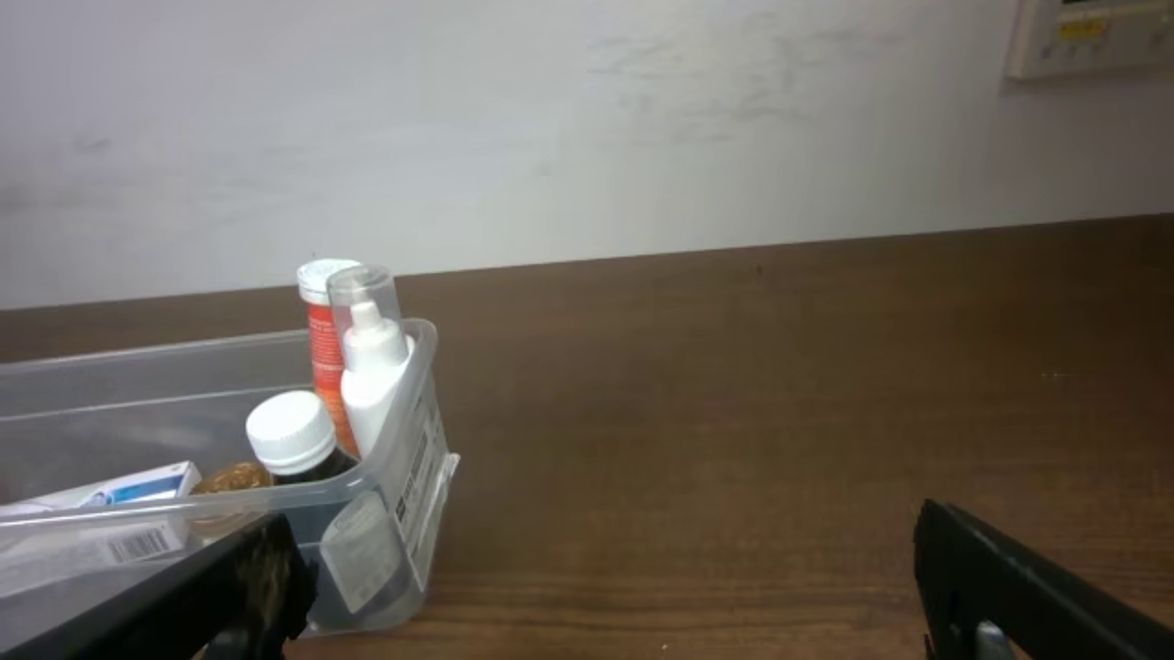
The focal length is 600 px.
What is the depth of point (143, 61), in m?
0.557
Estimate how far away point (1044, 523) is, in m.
0.285
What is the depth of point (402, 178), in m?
0.598
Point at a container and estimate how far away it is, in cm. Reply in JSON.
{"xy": [116, 418], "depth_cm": 33.9}
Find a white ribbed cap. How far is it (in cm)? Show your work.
Location: (287, 424)
Endpoints: (273, 397), (308, 467)
Apparent size = √((308 − 273)² + (467 − 397)²) = 78 px
Real size ≈ 3.2 cm
Depth = focal length × real size / apparent size = 600 × 3.2 / 78 = 24.6 cm
